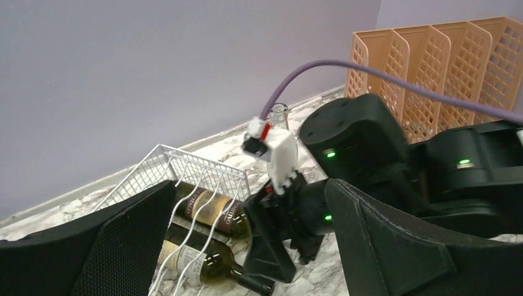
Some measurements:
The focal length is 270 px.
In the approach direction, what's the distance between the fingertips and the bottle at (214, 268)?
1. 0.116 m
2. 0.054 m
2.
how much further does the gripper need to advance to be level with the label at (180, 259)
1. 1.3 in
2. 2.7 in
2.
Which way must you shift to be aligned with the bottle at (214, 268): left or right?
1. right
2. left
2.
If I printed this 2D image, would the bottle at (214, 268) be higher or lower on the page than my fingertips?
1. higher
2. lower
2.
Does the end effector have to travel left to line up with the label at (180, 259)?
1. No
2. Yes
2.
